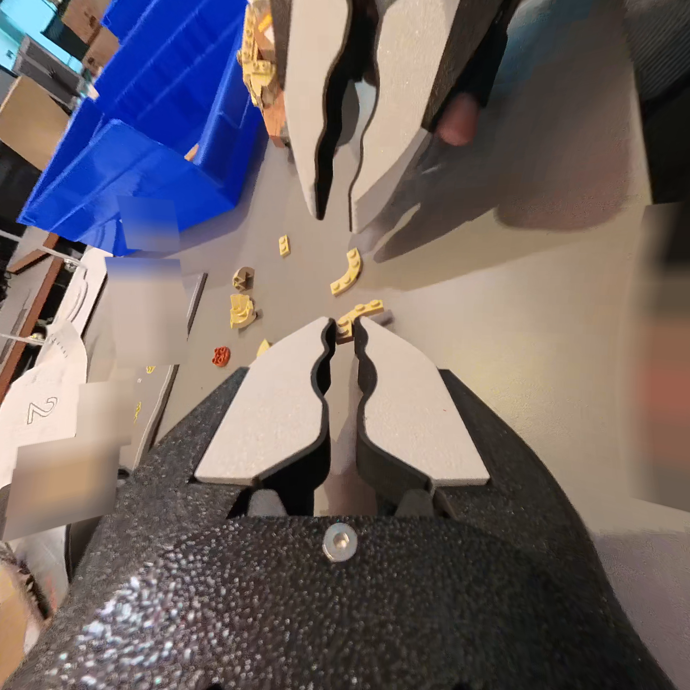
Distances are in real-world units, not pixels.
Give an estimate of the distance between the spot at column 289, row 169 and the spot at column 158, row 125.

31 centimetres.

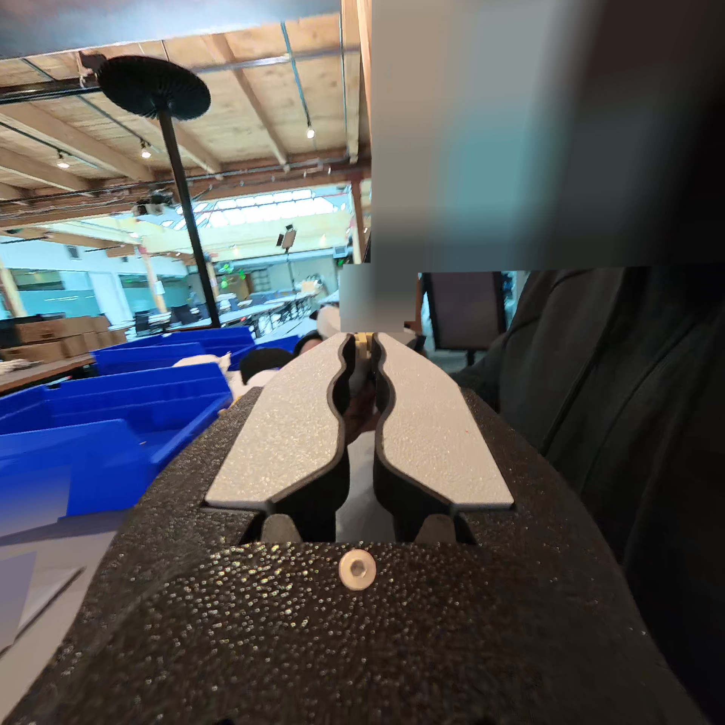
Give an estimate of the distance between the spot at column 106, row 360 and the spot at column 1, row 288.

646 centimetres.

